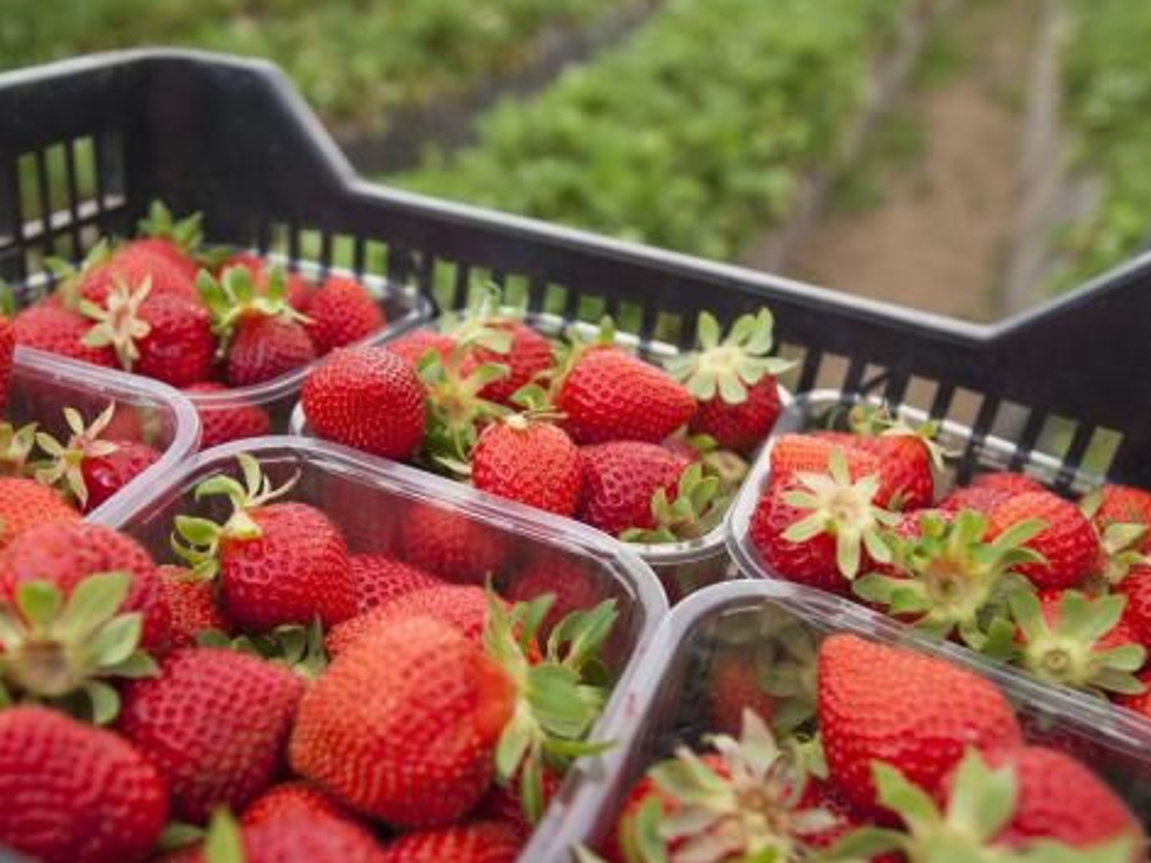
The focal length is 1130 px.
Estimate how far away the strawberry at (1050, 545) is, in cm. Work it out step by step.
Opposite edges: (991, 539), (1098, 539)
Actual size ≈ 2.5 cm
Apparent size = 1098 - 991 = 107 px
Distance = focal length * actual size / apparent size = 1130 * 2.5 / 107 = 26.4 cm
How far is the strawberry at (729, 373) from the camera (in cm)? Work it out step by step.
Opposite edges: (743, 314), (742, 455)
Actual size ≈ 4.0 cm
Apparent size = sqrt((743 - 742)^2 + (455 - 314)^2) = 141 px
Distance = focal length * actual size / apparent size = 1130 * 4.0 / 141 = 32.1 cm
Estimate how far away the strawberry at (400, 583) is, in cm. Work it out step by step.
Opposite edges: (354, 611), (435, 577)
Actual size ≈ 2.2 cm
Apparent size = sqrt((435 - 354)^2 + (611 - 577)^2) = 88 px
Distance = focal length * actual size / apparent size = 1130 * 2.2 / 88 = 28.2 cm
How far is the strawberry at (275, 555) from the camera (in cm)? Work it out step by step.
Opposite edges: (209, 475), (327, 627)
Actual size ≈ 4.5 cm
Apparent size = sqrt((327 - 209)^2 + (627 - 475)^2) = 192 px
Distance = focal length * actual size / apparent size = 1130 * 4.5 / 192 = 26.5 cm
